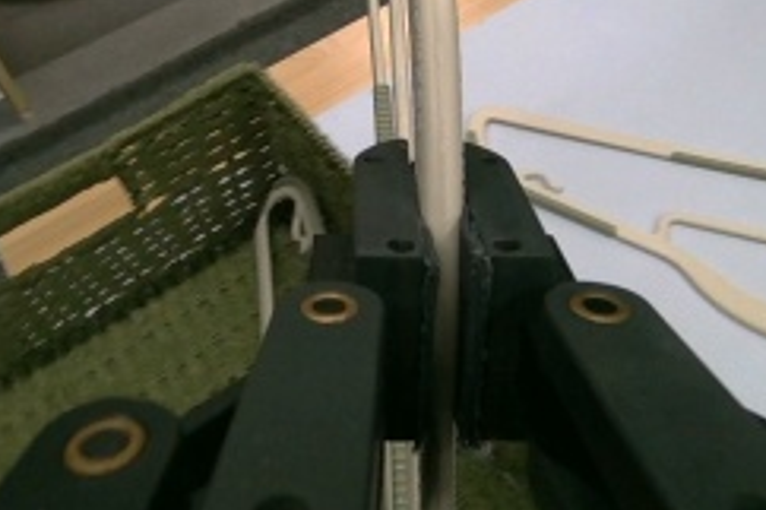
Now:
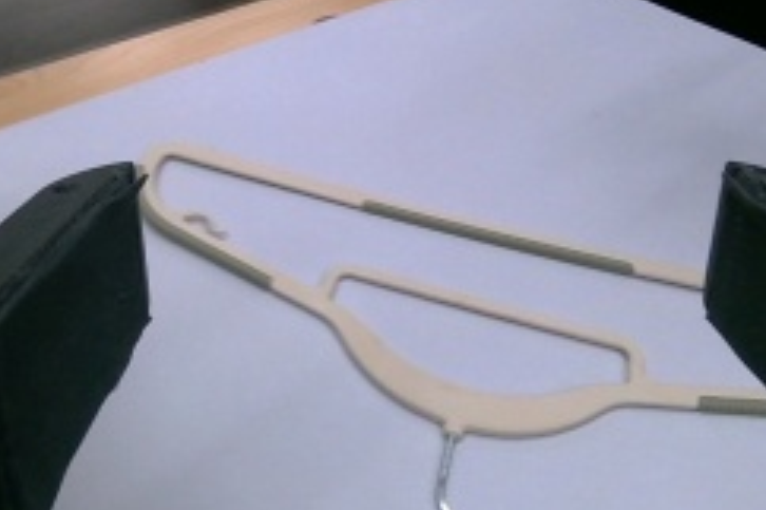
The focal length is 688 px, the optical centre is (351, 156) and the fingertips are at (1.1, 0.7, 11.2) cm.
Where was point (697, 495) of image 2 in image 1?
out of view
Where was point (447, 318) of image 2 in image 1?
out of view
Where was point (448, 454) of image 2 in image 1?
out of view
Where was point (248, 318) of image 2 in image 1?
[603, 261]
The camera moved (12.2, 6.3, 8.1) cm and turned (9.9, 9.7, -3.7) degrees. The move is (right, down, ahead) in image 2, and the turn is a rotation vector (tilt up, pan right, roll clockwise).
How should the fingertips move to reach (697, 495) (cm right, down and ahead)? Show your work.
In image 1: out of view, so can't triangulate
Depth ≈ 26.5 cm
Right of the camera ≈ 13.5 cm
Down from the camera ≈ 13.2 cm
Offset = (right, down, depth) - fingertips = (13.5, 13.2, 26.5) - (1.1, 0.7, 11.2) = (12.4, 12.5, 15.3) cm
Between the fingers? no
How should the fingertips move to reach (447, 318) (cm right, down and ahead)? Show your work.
In image 1: out of view, so can't triangulate
Depth ≈ 32.9 cm
Right of the camera = (x - centre x) · depth / focal length = (447 - 351) · 32.9 / 688 = 4.6 cm
Down from the camera = (y - centre y) · depth / focal length = (318 - 156) · 32.9 / 688 = 7.7 cm
Offset = (right, down, depth) - fingertips = (4.6, 7.7, 32.9) - (1.1, 0.7, 11.2) = (3.5, 7.0, 21.7) cm
Between the fingers? no
